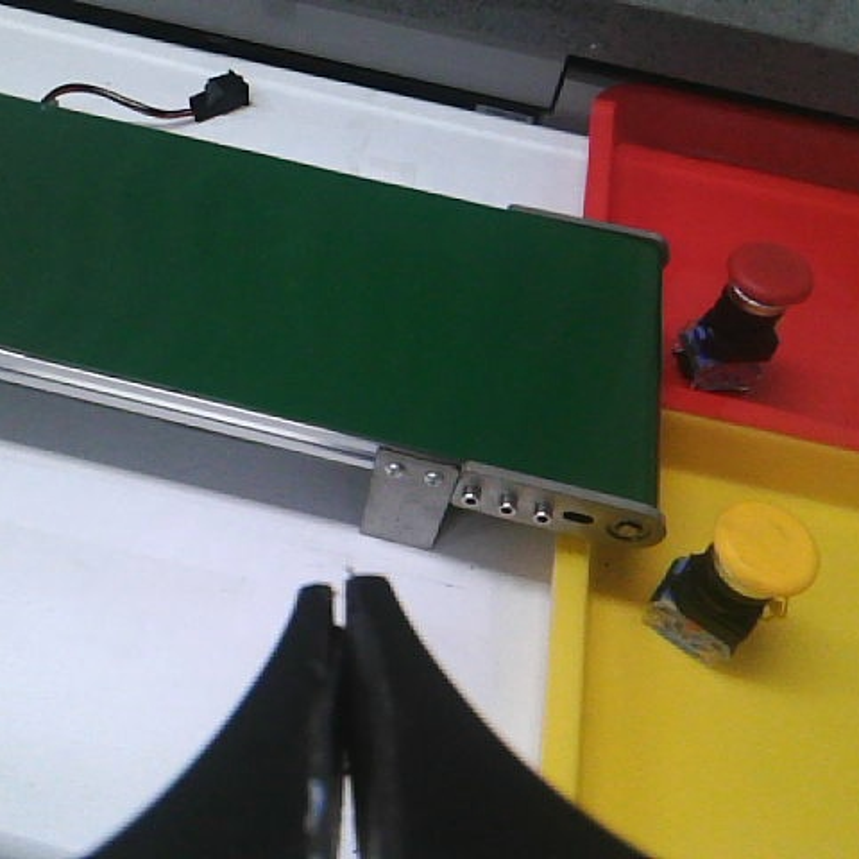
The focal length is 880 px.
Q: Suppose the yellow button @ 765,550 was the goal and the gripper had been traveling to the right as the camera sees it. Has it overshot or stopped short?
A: stopped short
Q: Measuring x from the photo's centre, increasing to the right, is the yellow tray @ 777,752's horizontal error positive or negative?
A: positive
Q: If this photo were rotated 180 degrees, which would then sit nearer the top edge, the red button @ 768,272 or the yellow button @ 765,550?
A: the yellow button
